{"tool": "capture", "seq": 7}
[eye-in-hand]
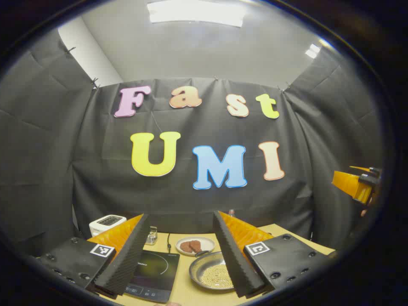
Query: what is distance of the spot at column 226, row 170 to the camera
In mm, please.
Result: 940 mm
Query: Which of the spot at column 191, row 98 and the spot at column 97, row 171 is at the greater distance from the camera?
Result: the spot at column 191, row 98
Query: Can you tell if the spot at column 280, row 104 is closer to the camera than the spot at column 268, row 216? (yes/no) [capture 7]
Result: no
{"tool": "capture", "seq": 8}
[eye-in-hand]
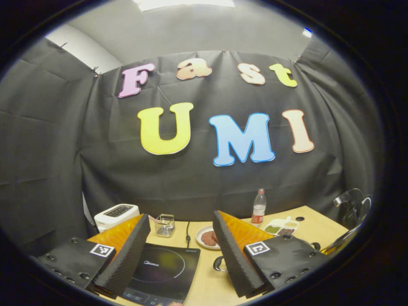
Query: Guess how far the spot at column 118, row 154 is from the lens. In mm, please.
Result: 752 mm
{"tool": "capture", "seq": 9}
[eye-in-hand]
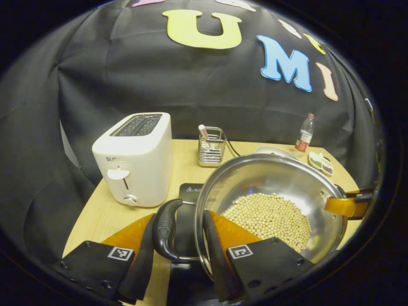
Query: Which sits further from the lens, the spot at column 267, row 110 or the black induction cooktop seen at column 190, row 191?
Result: the spot at column 267, row 110
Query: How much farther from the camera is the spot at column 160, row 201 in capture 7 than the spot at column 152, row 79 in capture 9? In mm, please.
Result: 397 mm
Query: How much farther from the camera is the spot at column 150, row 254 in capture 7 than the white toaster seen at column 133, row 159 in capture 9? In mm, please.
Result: 224 mm
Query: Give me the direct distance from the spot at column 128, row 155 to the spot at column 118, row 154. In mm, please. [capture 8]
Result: 81 mm
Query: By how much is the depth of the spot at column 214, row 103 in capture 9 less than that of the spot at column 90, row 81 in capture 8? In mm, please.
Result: 320 mm
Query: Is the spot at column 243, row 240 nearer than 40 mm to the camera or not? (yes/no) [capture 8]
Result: no
